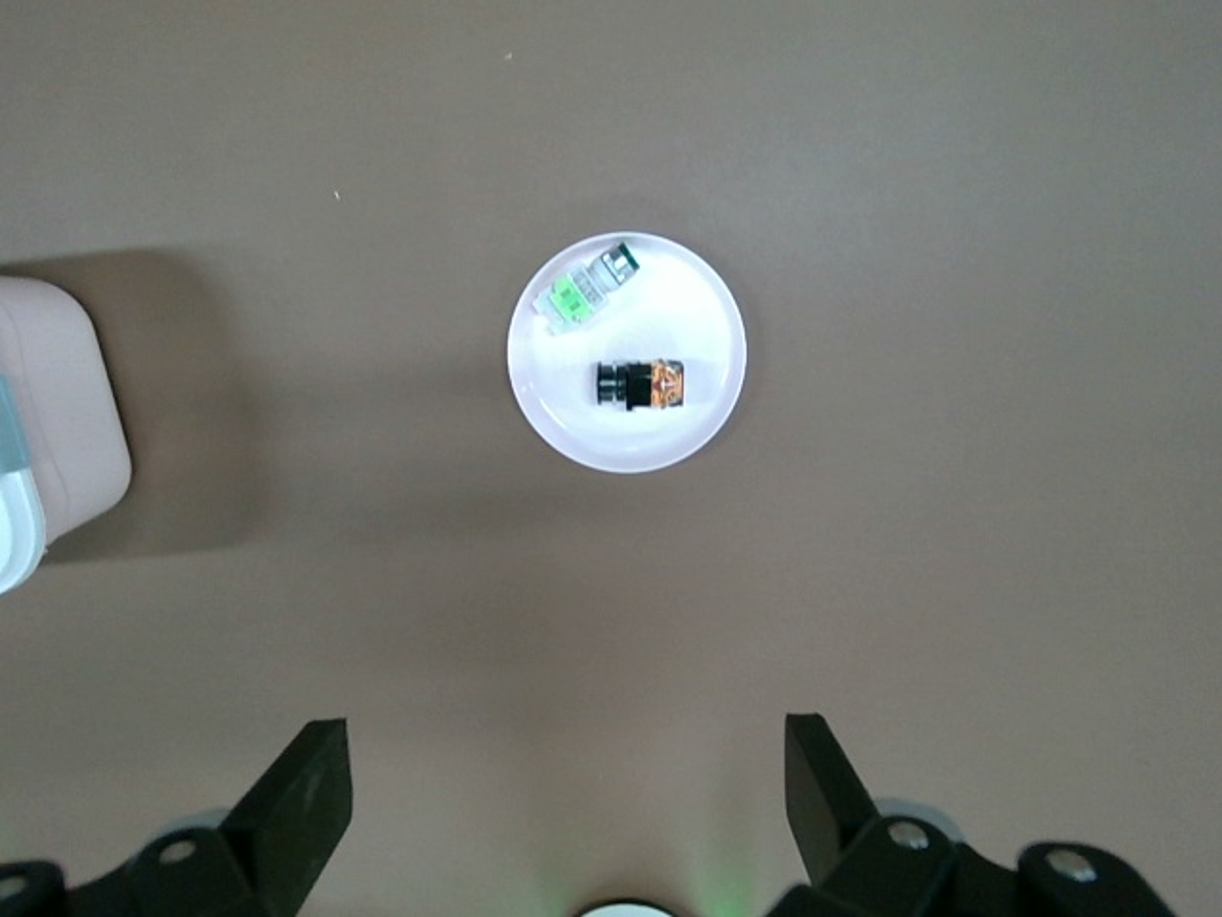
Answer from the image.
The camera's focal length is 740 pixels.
width of the plate? Answer in centimetres. A rough figure will do. Digits only. 19
How far does the camera sit from the switch? Answer in centimetres. A rough figure will do. Digits only. 57
